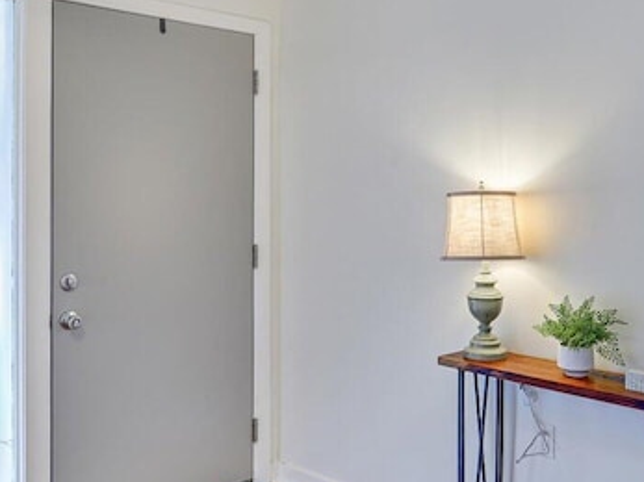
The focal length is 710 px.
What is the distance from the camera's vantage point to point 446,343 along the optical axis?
2750mm

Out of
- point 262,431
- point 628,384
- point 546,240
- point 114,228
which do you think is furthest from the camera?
point 262,431

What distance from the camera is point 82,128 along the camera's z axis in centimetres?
279

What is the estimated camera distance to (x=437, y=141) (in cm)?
274

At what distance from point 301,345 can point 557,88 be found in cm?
169

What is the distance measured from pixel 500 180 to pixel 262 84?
1.31 m

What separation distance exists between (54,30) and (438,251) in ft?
5.43

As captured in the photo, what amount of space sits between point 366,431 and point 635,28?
1.93 m

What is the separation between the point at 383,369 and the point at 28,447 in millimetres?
1335

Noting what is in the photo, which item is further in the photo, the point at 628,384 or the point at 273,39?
the point at 273,39

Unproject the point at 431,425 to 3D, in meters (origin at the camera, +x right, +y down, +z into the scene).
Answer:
(0.43, 0.72, 2.82)

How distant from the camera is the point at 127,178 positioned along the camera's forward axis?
2927 mm

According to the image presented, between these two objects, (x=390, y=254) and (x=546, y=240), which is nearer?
(x=546, y=240)

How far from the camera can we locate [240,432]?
11.1 feet

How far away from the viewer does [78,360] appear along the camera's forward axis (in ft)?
9.37

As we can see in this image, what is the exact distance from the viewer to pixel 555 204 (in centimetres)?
237

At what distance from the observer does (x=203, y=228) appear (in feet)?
10.4

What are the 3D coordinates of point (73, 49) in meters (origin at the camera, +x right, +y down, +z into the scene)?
(-0.93, -0.73, 2.74)

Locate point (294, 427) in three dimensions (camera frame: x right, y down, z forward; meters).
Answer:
(-0.12, 0.86, 3.44)

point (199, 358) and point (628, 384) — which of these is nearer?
point (628, 384)

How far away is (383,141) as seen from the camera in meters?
2.94

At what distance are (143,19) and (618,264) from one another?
2.06 meters

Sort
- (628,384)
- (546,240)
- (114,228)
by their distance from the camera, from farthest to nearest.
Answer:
(114,228)
(546,240)
(628,384)
